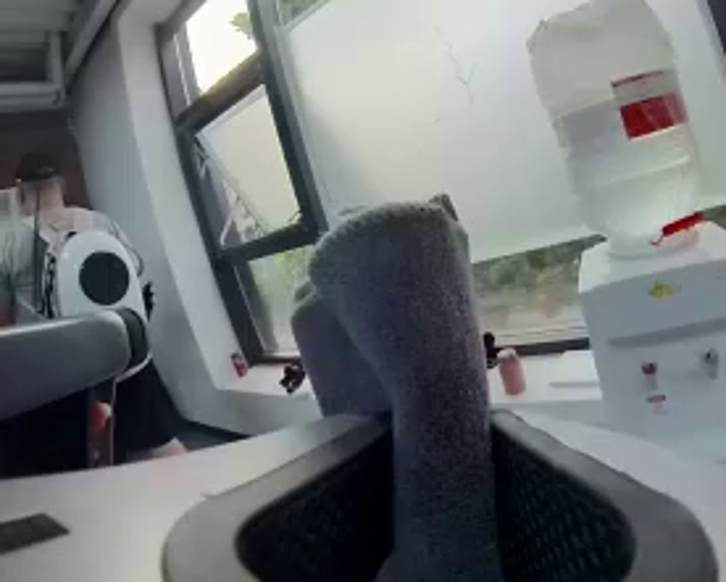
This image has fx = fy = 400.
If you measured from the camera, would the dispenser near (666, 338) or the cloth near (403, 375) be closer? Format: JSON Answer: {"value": "cloth"}
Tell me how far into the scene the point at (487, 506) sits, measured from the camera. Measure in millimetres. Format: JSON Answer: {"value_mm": 97}
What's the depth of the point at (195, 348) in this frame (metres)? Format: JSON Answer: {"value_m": 2.435}
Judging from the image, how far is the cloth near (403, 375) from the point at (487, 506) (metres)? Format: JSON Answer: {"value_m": 0.042}
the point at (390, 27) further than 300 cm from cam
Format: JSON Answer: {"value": false}
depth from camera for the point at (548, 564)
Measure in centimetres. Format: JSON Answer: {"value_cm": 7.9}
